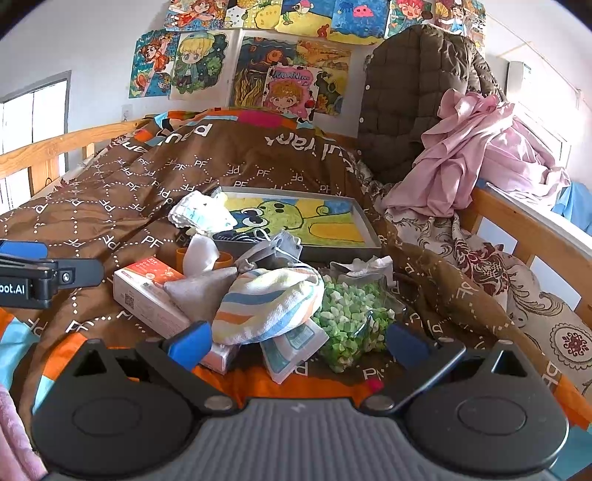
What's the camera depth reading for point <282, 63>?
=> Around 1.040m.
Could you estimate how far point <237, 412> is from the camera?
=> Somewhere near 0.053m.
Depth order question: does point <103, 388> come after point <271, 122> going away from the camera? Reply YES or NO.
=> NO
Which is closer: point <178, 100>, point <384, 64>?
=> Pretty sure it's point <384, 64>.
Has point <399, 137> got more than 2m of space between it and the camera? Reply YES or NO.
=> NO
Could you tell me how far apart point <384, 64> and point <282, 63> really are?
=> Estimated: 0.498m.
